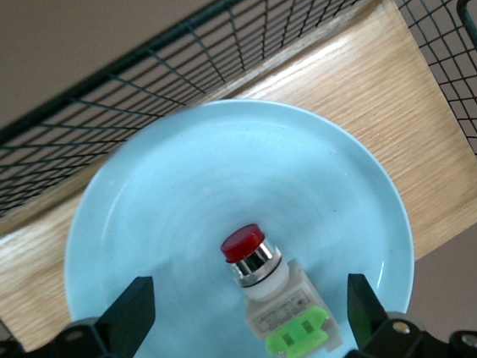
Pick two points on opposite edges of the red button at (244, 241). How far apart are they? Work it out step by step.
Actual size ≈ 2.2 cm
Edge pixels: (225, 254), (260, 231)
Apparent size = √((260 − 225)² + (254 − 231)²) = 42 px
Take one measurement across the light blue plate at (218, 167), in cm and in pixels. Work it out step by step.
Actual size ≈ 17.9 cm
Edge pixels: (71, 228), (409, 228)
Apparent size = 409 − 71 = 338 px
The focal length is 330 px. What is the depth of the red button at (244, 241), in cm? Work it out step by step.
Depth = focal length × actual size / apparent size = 330 × 2.2 / 42 = 17.3 cm
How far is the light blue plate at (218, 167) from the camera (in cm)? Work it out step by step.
Depth = focal length × actual size / apparent size = 330 × 17.9 / 338 = 17.5 cm
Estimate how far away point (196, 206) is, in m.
0.187
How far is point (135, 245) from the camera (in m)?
0.186
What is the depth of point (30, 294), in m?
0.187
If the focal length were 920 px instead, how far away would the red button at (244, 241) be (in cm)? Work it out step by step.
Depth = focal length × actual size / apparent size = 920 × 2.2 / 42 = 48.2 cm
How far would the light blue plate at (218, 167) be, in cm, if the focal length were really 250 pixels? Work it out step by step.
Depth = focal length × actual size / apparent size = 250 × 17.9 / 338 = 13.2 cm
